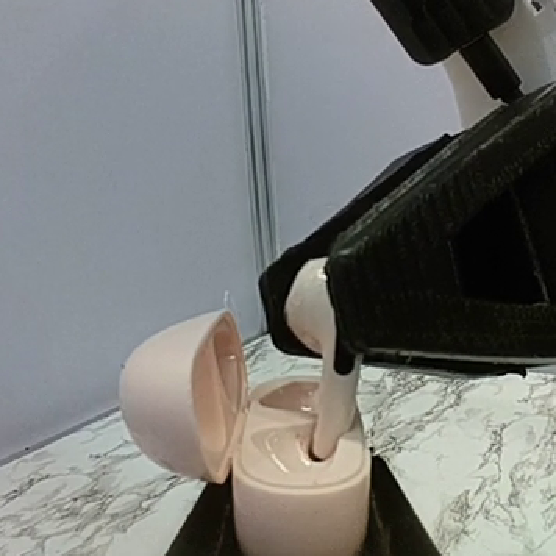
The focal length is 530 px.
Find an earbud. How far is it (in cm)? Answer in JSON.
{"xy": [310, 311], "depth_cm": 8.4}
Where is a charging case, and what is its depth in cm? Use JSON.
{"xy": [196, 420], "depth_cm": 6.6}
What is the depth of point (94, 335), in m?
0.715
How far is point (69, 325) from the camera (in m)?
0.681
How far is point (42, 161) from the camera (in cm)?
64.9
